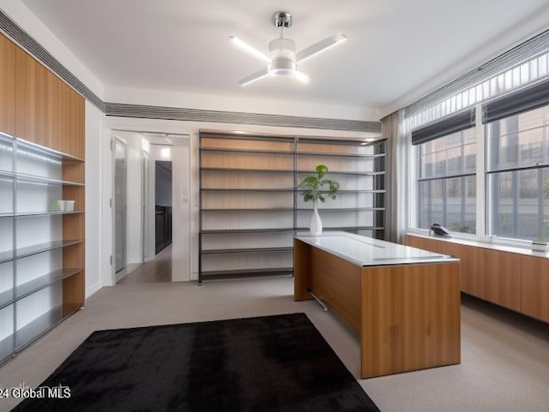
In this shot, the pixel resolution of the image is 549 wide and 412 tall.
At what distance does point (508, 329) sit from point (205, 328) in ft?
9.40

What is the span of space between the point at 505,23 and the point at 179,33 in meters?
3.17

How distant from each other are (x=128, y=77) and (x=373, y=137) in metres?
3.95

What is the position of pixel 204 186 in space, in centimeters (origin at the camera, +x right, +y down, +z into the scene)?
(-112, -31, 419)

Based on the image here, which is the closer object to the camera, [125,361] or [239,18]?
[125,361]

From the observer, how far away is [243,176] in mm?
4329

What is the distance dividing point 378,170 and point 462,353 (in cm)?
331

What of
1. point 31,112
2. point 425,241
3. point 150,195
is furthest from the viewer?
point 150,195

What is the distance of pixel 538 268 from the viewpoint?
2267mm

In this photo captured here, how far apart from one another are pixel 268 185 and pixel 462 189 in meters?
2.81

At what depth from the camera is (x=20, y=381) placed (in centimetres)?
176

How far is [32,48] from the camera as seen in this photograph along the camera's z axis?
7.77 ft

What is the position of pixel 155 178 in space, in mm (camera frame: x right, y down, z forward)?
(-2919, -666, 6472)

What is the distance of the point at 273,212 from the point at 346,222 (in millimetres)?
1407

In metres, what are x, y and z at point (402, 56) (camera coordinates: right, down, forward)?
(1.52, -1.77, 3.04)

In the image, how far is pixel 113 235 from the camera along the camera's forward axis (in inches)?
157

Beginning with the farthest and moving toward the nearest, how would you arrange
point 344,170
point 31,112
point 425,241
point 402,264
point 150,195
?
point 150,195 → point 344,170 → point 425,241 → point 31,112 → point 402,264

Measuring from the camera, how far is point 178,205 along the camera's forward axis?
422 cm

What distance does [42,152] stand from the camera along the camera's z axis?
262 cm

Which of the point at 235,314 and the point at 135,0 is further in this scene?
the point at 235,314

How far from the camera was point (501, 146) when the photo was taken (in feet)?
9.78

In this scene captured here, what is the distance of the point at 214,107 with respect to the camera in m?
4.21

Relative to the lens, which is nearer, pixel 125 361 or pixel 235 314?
pixel 125 361
